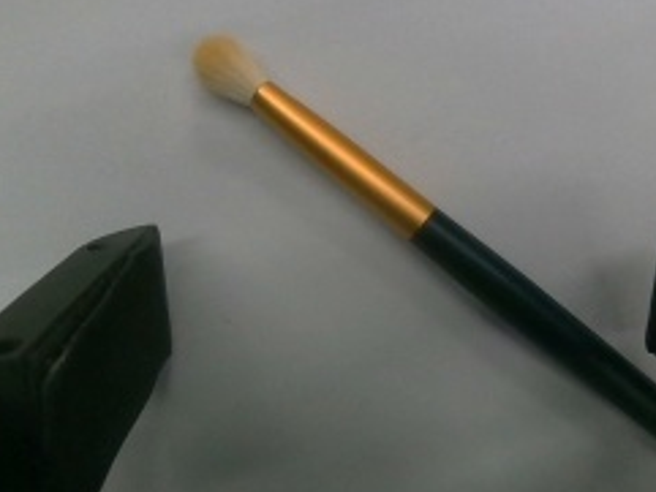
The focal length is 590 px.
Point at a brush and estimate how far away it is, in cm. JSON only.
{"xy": [232, 74], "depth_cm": 10.5}
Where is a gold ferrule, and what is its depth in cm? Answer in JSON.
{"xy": [352, 167], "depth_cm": 10.3}
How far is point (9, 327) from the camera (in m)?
0.064
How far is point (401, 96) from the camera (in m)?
0.109
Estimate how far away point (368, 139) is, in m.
0.108
